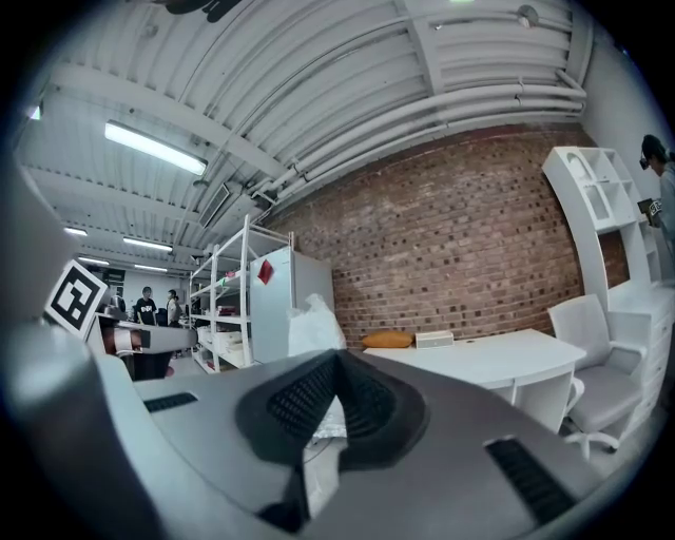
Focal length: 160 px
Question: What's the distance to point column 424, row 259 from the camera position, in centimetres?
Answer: Maybe 118.3 cm.

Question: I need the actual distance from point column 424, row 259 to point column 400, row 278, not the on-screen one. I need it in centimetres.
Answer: Estimated: 24.9 cm.

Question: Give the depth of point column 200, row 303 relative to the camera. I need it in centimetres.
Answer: Point column 200, row 303 sits about 295.4 cm away.

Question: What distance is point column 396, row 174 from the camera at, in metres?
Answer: 1.412 m from the camera.

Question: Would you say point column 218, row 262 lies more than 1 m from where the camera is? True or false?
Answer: True

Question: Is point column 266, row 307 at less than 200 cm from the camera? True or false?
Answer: True

